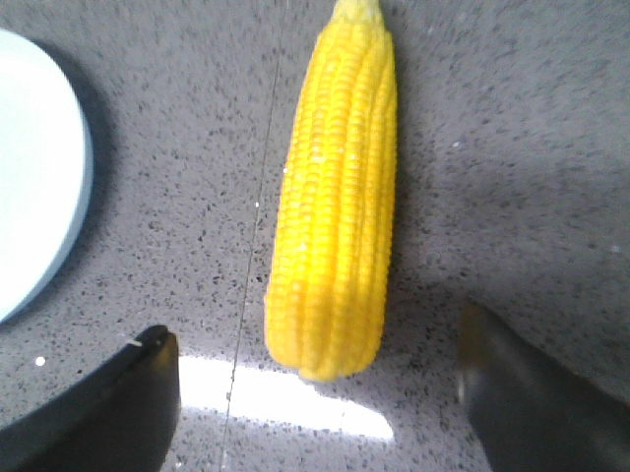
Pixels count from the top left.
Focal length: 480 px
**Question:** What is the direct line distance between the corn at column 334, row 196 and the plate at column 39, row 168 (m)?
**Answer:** 0.181 metres

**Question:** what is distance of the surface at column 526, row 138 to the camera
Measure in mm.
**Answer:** 230 millimetres

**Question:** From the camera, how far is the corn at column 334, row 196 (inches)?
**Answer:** 7.6 inches

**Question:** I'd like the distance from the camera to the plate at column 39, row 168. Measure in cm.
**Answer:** 27.3 centimetres

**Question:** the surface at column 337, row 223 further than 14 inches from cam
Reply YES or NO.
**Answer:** NO

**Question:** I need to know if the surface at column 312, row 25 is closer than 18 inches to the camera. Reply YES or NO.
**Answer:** YES

